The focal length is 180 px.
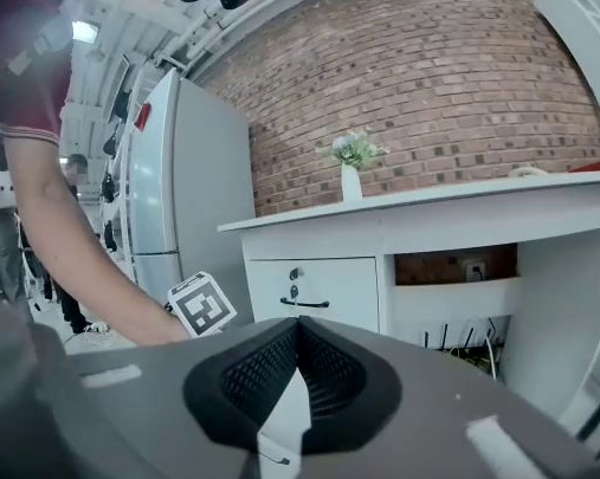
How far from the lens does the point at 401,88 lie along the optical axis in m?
0.62

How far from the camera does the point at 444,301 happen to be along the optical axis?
56.0cm

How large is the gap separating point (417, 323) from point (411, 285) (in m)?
0.19

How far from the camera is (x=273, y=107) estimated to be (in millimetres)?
974

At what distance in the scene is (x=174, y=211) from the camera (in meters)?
0.60

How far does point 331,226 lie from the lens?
12.58 inches

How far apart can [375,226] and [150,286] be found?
37.22 inches

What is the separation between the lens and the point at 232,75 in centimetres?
113.1

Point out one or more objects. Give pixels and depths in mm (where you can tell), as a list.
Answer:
- bench (455, 201)
- brick wall (428, 77)
- tall grey fridge (176, 170): 606 mm

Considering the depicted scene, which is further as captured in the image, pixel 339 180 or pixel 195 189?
pixel 339 180

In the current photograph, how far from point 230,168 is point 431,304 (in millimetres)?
1125

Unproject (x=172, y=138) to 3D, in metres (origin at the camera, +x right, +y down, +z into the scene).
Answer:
(-0.520, -0.406, 0.574)

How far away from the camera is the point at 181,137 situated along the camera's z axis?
2.014ft

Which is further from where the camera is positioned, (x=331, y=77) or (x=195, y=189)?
(x=331, y=77)

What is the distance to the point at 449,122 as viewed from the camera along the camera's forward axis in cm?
55.5

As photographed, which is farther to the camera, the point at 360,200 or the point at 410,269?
the point at 410,269

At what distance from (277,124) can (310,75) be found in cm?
36.8

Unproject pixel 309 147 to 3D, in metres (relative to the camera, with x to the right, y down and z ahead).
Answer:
(0.051, -0.500, 0.899)
